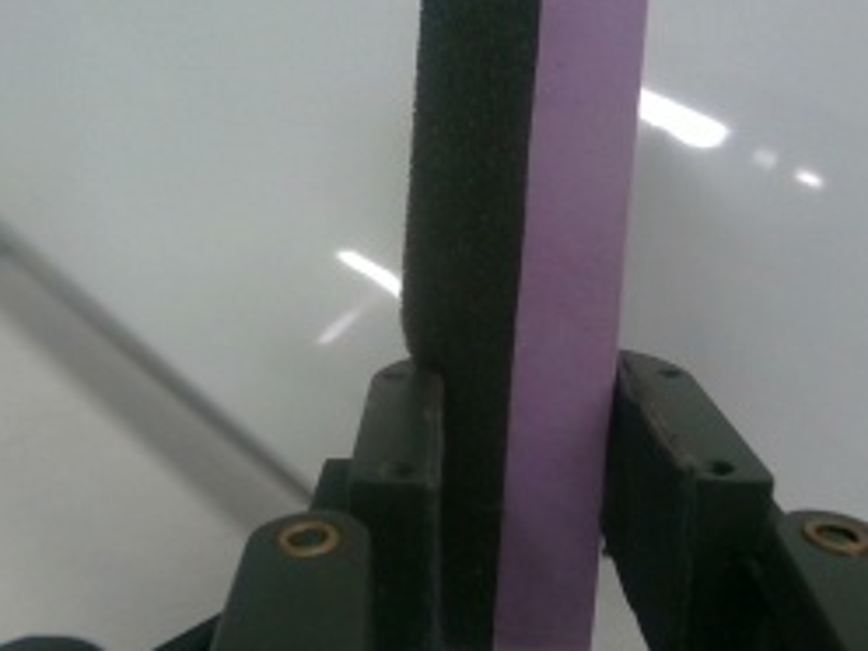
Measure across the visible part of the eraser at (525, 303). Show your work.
Actual span ≈ 2.6 cm
Endpoints: (405, 293), (618, 312)
Apparent span = sqrt((618 - 405)^2 + (312 - 293)^2) = 214 px
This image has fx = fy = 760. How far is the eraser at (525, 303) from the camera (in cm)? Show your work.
Distance from the camera = focal length * actual span / apparent span = 760 * 2.6 / 214 = 9.2 cm
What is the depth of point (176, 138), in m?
0.21
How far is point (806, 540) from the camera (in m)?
0.07
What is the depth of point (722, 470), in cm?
7.4
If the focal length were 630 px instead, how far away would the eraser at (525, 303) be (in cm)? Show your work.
Distance from the camera = focal length * actual span / apparent span = 630 * 2.6 / 214 = 7.7 cm
